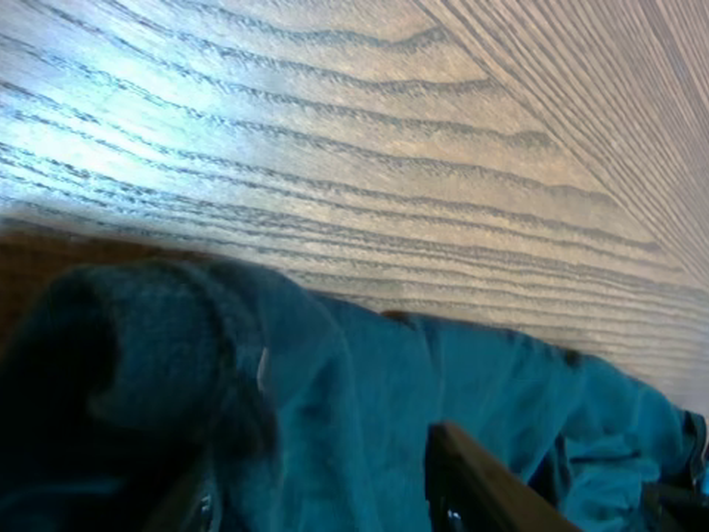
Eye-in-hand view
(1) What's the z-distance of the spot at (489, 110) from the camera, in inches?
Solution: 7.2 in
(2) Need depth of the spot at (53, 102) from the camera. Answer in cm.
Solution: 9.4 cm
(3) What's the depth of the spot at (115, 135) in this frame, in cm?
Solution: 10.3 cm
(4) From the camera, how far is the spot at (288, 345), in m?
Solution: 0.129 m
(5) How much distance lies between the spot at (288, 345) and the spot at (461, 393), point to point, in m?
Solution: 0.105 m
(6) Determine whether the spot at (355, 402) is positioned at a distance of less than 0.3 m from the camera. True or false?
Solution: true
